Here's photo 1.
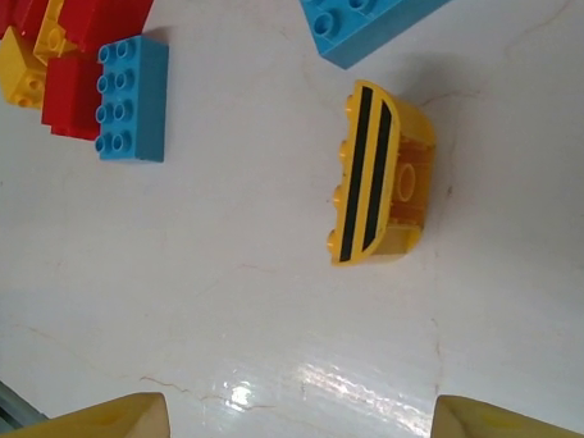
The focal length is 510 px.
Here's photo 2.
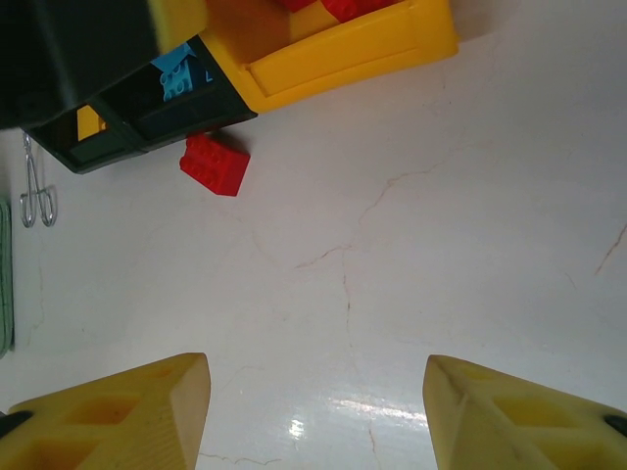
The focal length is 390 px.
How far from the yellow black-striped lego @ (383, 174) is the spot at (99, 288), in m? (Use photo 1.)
around 0.215 metres
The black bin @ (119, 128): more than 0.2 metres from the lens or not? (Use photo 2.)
yep
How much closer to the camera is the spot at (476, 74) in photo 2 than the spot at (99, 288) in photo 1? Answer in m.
0.122 metres
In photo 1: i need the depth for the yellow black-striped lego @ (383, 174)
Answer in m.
around 0.162 metres
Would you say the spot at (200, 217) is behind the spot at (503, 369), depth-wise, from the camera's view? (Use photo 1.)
yep
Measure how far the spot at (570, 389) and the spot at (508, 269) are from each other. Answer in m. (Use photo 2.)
around 0.056 metres
